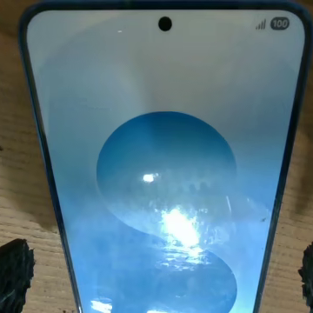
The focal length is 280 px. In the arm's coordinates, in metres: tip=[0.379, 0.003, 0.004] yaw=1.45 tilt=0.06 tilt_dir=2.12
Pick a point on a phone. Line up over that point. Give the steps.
Phone: pixel (163, 175)
Where the gripper would land: (166, 243)
Offset right in the picture ≈ -0.001 m
Offset up in the picture ≈ 0.028 m
Picture right, in the arm's axes = (cos(yaw), sin(yaw)) = (cos(1.45), sin(1.45)) = (0.121, 0.993)
Picture up, in the arm's axes = (-sin(yaw), cos(yaw)) = (-0.993, 0.121)
Move = offset right * picture right + offset up * picture up = -0.001 * (0.121, 0.993) + 0.028 * (-0.993, 0.121) = (-0.028, 0.002) m
New position = tip + move = (0.379, 0.003) + (-0.028, 0.002) = (0.351, 0.005) m
Length of the move = sqrt((-0.028)^2 + 0.002^2) = 0.028 m
Lined up before moving (within 0.02 m)? 0.028 >= 0.02, so no
